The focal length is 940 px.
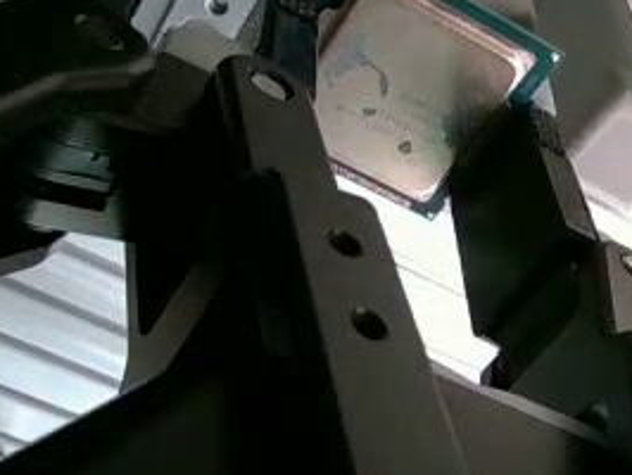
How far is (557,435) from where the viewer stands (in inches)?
3.60

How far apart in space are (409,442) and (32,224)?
0.172ft

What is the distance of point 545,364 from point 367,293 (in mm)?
42

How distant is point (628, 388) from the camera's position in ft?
0.319

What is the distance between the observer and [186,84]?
0.380 feet

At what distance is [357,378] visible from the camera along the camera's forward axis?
0.247ft

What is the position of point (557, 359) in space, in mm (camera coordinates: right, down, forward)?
(29, 15, 115)

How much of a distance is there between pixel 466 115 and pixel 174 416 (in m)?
0.088

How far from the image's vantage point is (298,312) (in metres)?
0.081

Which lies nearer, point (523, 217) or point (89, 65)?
point (89, 65)

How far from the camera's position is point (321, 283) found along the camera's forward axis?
0.083 metres

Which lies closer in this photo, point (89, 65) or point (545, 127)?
point (89, 65)

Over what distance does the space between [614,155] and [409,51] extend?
4.36 inches

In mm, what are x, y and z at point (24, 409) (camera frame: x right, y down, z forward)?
(-167, 98, 555)

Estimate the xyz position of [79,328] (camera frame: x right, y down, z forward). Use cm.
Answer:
(-12.4, 4.7, 50.6)

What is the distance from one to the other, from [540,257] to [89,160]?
6.3 centimetres

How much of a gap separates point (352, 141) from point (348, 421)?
86 millimetres

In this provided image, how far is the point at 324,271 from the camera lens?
8.4cm

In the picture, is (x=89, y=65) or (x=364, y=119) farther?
(x=364, y=119)

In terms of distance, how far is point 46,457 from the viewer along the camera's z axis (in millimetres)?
67

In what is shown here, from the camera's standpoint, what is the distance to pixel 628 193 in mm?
241
